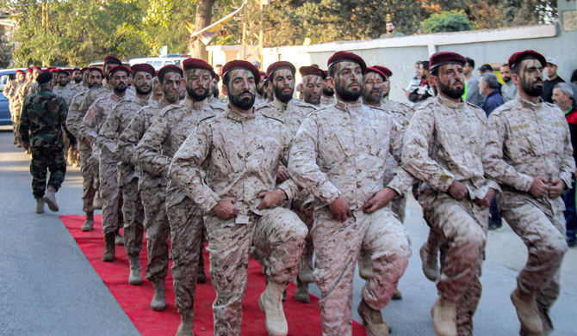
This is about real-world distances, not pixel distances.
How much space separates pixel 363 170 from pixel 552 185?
154 centimetres

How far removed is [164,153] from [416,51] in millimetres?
10085

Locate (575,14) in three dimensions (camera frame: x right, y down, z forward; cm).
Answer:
(473, -254, 1116)

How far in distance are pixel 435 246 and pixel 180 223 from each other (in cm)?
241

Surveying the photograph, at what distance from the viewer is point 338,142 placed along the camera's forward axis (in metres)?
5.12

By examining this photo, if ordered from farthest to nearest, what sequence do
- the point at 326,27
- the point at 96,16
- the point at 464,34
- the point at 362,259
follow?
the point at 96,16 > the point at 326,27 > the point at 464,34 > the point at 362,259

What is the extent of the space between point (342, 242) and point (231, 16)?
68.8 ft

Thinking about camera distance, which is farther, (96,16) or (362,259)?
(96,16)

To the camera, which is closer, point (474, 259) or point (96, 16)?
point (474, 259)

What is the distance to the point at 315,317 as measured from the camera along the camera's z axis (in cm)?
623

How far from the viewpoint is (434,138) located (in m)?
5.39

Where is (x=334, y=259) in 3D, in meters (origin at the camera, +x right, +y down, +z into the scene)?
(0.34, 0.67, 4.93)

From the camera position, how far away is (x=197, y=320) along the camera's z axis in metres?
6.15

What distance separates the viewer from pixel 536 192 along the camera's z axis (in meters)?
5.26

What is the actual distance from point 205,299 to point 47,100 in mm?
5964

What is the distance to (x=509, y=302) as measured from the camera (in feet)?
21.6

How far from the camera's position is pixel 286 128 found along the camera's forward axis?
5367mm

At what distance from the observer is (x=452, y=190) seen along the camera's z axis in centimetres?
509

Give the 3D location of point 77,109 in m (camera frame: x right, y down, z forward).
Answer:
(-3.54, -0.98, 11.34)

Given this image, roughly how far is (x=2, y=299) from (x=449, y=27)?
13.4m

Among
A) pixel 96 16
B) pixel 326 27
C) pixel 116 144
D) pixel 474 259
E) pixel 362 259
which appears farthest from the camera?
pixel 96 16

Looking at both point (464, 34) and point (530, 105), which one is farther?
point (464, 34)

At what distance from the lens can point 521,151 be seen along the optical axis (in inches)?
216
